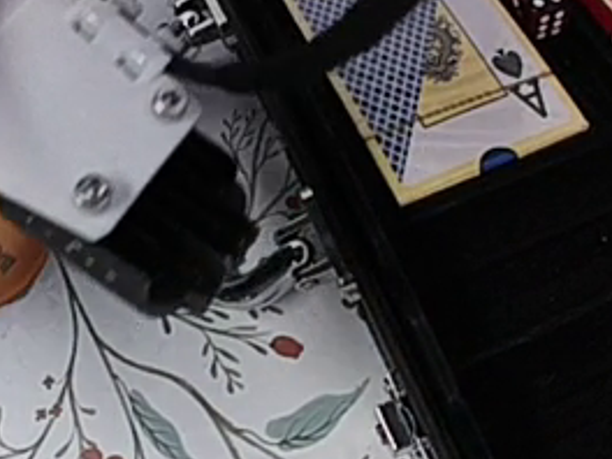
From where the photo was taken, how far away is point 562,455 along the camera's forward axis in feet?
0.656

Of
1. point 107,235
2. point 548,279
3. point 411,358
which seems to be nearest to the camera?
point 107,235

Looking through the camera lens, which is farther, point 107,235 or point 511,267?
point 511,267

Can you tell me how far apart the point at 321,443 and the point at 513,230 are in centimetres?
8.3

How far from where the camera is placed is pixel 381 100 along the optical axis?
234 millimetres

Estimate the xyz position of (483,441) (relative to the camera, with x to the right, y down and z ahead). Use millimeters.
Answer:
(43, 50, 182)

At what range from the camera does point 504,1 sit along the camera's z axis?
258 millimetres

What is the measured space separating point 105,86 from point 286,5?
0.388 ft

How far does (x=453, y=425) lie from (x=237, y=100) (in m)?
0.140

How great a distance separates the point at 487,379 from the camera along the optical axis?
0.668 feet

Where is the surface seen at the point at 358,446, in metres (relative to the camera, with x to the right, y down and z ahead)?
(0.015, 0.061, 0.217)

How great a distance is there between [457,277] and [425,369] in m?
0.039

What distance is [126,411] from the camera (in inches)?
8.93

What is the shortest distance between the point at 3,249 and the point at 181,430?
85 millimetres

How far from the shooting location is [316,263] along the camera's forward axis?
0.710 feet

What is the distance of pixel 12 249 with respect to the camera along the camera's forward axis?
0.246 m

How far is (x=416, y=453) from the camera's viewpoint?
0.214m

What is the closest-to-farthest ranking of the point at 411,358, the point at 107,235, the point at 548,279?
the point at 107,235, the point at 411,358, the point at 548,279

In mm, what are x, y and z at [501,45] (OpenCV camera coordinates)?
(62, -58, 240)

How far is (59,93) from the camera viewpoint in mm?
148

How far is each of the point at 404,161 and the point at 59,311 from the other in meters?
0.117

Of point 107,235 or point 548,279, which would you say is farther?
point 548,279
